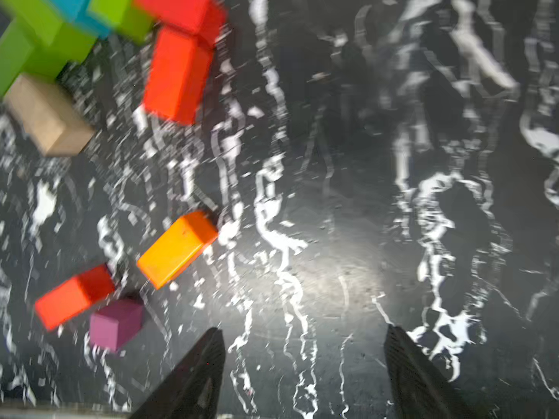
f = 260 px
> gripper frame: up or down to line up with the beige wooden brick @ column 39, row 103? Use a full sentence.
To aim directly at the beige wooden brick @ column 39, row 103, the end effector must shift, in its own frame, up.
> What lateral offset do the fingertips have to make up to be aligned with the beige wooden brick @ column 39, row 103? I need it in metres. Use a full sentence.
The left/right displacement of the beige wooden brick @ column 39, row 103 relative to the tool tip is 0.232m left.
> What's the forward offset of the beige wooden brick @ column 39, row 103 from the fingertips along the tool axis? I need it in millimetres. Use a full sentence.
Counting only the direction the gripper points, the beige wooden brick @ column 39, row 103 is ahead of the jaw tips by 165mm.
